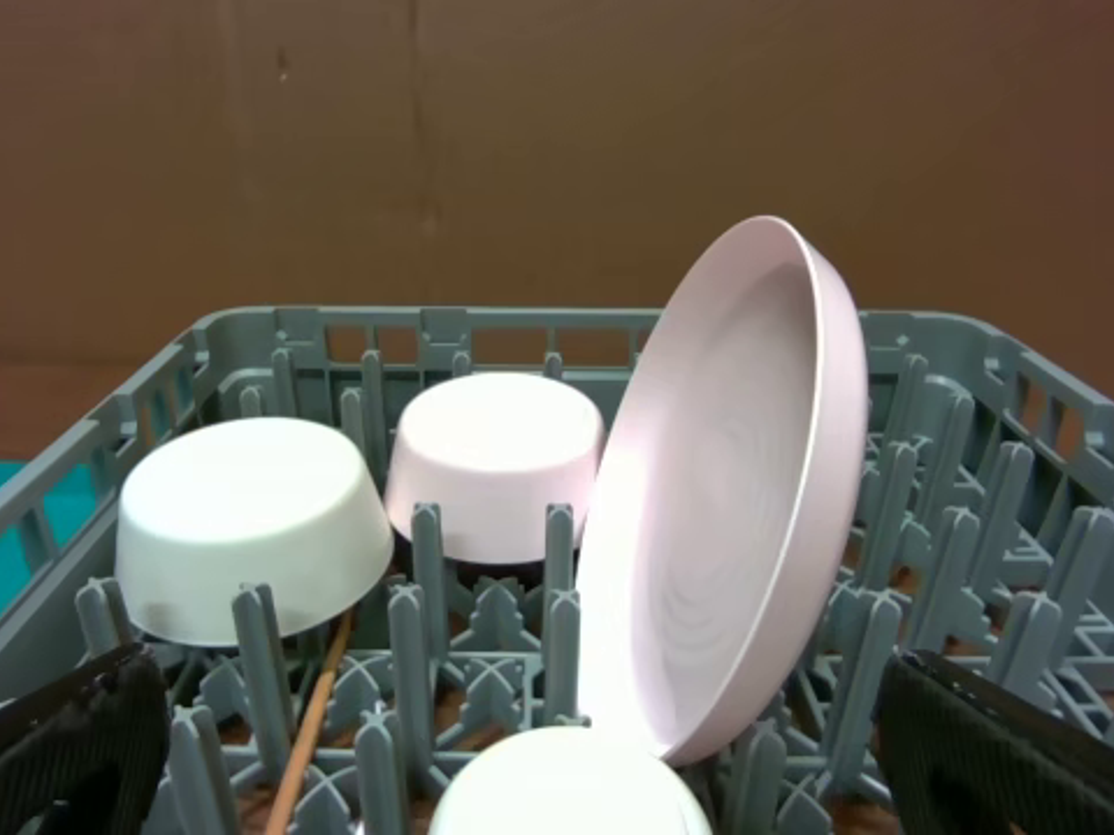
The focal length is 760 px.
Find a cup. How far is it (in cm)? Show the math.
Pixel: (562, 799)
Endpoints: (453, 780), (681, 780)
Size in pixels = 681 - 453 = 228 px
True size ≈ 4.7 cm
Depth = focal length · true size / size in pixels = 760 · 4.7 / 228 = 15.7 cm
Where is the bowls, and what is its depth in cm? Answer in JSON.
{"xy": [249, 534], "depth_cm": 28.0}
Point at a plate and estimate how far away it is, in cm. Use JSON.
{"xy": [736, 511], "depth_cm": 26.6}
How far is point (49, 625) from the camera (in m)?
0.296
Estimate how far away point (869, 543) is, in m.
0.362
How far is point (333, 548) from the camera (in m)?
0.297
